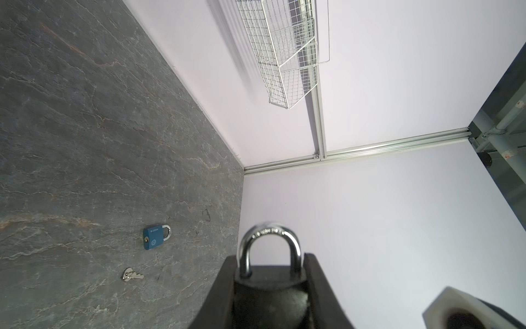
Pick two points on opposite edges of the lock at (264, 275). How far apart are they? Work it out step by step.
True size ≈ 3.1 cm
Edge pixels: (234, 275), (306, 275)
Size in the image = 306 - 234 = 72 px
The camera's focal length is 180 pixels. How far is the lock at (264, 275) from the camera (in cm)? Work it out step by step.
Depth = focal length × true size / size in the image = 180 × 3.1 / 72 = 7.8 cm
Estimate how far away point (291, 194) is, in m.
0.84
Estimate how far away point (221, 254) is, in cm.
61.4
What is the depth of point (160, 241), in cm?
38.6
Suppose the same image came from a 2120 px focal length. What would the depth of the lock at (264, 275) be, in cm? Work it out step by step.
Depth = focal length × true size / size in the image = 2120 × 3.1 / 72 = 91.3 cm
